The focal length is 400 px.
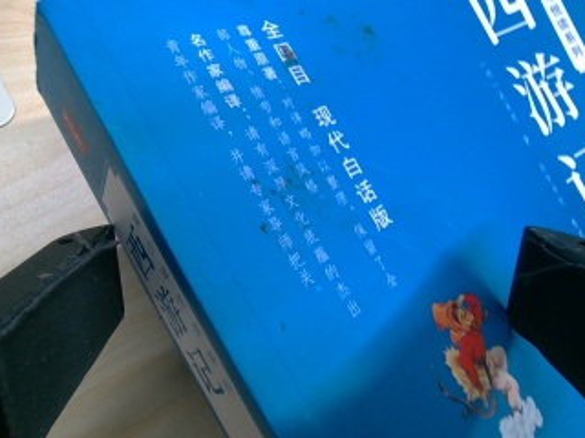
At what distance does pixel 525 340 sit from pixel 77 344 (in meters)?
0.095

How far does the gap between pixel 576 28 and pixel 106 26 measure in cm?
16.1

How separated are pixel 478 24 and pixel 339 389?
118 millimetres

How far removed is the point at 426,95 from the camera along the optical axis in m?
0.111

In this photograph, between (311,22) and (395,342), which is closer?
(395,342)

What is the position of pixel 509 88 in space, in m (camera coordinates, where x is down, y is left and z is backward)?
(-0.041, -0.068, -0.126)

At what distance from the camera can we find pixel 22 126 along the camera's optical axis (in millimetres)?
151

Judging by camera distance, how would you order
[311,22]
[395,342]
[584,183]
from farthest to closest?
[584,183]
[311,22]
[395,342]

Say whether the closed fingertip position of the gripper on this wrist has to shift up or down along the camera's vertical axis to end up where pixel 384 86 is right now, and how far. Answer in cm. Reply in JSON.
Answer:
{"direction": "up", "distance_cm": 4.2}

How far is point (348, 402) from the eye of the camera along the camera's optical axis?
0.073m

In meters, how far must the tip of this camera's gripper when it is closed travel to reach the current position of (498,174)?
0.057

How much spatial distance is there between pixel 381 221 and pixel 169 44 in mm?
62

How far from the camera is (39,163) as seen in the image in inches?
5.87

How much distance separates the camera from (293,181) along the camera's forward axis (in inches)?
3.48

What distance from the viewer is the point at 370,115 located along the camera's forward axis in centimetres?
10.2

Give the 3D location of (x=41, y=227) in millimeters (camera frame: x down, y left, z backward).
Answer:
(3, 92, -141)

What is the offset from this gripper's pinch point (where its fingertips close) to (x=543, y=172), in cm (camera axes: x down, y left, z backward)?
(-2.2, -7.2, -1.1)

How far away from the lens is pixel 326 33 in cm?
10.2

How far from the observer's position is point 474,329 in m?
0.087

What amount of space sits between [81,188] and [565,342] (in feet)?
0.522

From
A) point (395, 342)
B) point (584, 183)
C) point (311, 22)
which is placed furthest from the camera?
point (584, 183)

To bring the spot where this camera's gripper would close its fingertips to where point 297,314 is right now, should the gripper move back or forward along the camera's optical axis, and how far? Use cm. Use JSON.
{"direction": "back", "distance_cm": 3.2}

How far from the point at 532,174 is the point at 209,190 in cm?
9.9

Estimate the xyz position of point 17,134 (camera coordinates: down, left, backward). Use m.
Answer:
(-0.033, 0.107, -0.149)

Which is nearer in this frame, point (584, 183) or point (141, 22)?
point (141, 22)

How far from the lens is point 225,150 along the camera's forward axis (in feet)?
0.275

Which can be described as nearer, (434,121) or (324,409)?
(324,409)
